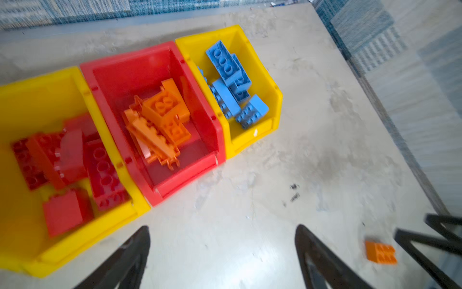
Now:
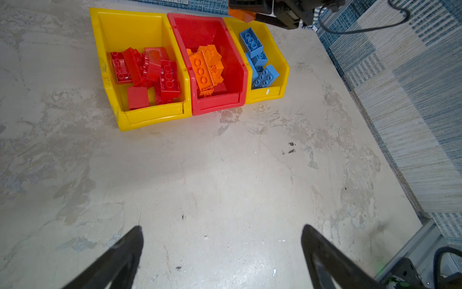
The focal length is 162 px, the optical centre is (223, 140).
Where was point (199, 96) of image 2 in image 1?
[161, 165]
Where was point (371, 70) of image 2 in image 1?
[388, 50]
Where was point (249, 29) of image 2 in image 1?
[219, 44]
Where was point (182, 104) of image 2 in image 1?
[130, 205]
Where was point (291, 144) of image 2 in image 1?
[294, 186]
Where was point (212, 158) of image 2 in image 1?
[191, 248]
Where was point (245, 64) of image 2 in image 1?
[216, 116]
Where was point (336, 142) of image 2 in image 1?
[349, 162]
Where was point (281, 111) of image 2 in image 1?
[276, 143]
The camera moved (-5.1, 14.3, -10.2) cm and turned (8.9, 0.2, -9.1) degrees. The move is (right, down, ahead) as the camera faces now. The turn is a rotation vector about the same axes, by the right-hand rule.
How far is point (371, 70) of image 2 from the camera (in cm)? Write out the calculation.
Same point in image 1: (388, 50)
Lens distortion: small, but non-square pixels can throw off triangulation
Depth by eye ≈ 55.1 cm
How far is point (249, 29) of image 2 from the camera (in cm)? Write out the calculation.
Same point in image 1: (219, 44)
Lens distortion: small, but non-square pixels can throw off triangulation
Depth by eye ≈ 38.7 cm
